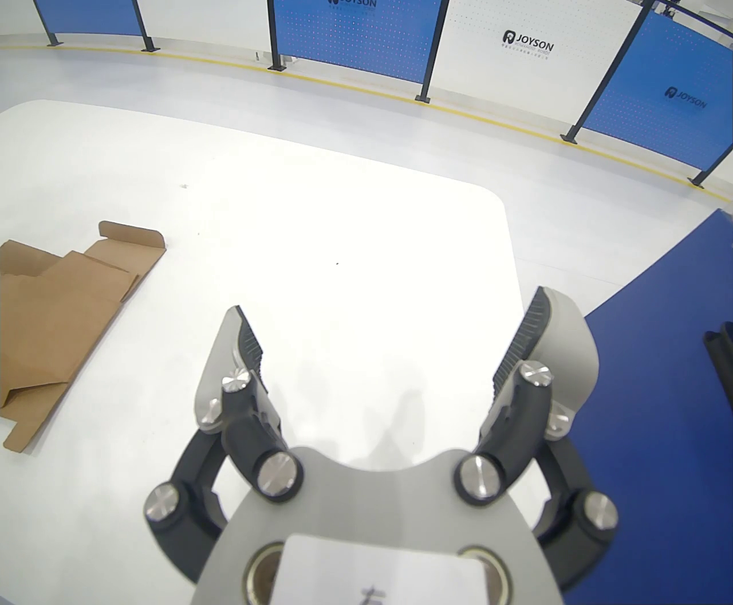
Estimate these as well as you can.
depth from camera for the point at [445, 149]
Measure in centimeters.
218 cm.
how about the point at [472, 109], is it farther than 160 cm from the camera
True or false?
True.
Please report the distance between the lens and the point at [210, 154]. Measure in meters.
0.43 m.
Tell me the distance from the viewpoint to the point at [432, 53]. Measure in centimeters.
241 cm.
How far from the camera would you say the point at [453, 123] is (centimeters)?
251 cm.
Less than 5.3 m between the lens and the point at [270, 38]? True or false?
True.
